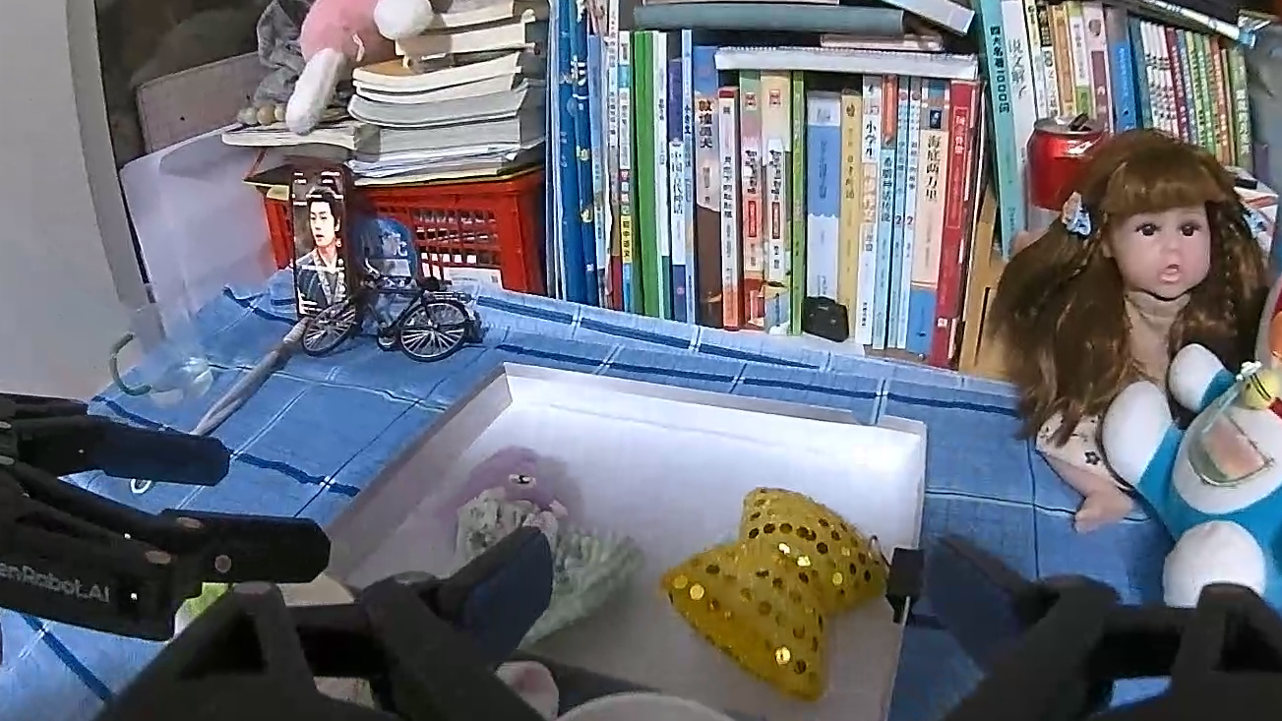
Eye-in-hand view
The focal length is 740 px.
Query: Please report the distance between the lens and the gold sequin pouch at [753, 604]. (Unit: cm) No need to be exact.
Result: 29
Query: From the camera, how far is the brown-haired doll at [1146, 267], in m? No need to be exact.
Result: 0.40
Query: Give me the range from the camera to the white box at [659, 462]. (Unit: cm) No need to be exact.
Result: 45
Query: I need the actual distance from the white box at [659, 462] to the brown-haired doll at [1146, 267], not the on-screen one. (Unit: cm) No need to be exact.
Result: 33
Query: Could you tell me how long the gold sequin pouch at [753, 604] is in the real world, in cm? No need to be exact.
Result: 7
